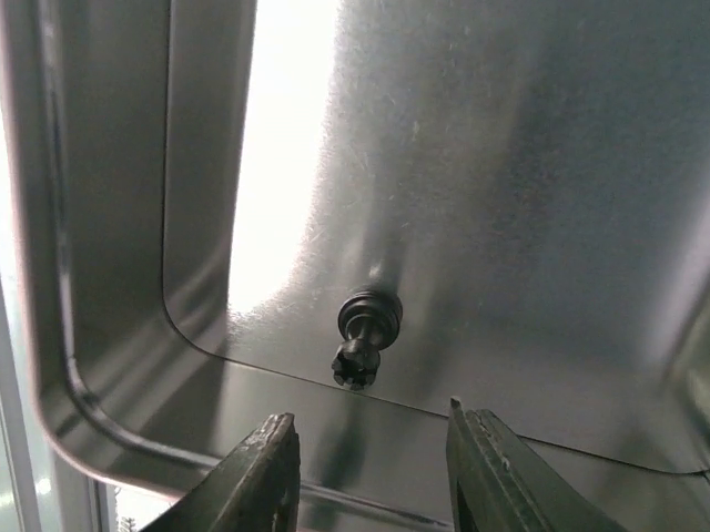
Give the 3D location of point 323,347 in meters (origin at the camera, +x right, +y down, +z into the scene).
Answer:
(-0.009, 0.025, 0.145)

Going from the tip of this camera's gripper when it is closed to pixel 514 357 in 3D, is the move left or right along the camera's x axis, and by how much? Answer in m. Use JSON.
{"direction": "right", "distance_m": 0.040}

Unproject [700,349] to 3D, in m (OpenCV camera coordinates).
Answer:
(0.094, 0.023, 0.125)

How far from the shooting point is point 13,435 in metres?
0.189

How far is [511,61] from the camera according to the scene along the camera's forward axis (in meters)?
0.108

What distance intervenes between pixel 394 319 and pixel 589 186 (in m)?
0.061

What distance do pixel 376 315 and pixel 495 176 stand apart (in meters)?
0.049

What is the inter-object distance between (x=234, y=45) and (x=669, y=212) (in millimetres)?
114

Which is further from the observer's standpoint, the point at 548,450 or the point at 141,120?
the point at 548,450

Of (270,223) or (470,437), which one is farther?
(270,223)

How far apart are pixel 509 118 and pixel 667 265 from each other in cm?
5.6

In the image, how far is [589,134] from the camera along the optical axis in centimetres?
11.0

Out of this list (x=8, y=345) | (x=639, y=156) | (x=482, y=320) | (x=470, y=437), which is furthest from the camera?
(x=8, y=345)

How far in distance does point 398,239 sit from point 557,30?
0.061 meters

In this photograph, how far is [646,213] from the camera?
0.376 feet

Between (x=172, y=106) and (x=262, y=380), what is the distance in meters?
0.083

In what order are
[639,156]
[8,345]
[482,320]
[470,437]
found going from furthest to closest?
[8,345] → [482,320] → [639,156] → [470,437]

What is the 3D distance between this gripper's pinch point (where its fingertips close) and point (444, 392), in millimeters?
54

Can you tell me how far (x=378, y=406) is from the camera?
0.148 m

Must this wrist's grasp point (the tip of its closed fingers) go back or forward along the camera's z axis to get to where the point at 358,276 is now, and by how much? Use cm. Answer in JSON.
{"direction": "forward", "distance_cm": 4.0}

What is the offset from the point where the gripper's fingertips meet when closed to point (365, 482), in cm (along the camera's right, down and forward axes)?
(-0.3, 2.1, 2.6)

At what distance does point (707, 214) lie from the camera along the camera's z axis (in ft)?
0.368

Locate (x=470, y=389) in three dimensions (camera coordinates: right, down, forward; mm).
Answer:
(35, 37, 142)

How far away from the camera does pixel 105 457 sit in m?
0.111

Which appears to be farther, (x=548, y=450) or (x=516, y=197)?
(x=548, y=450)

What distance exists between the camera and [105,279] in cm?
11.9

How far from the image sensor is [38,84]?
0.085m
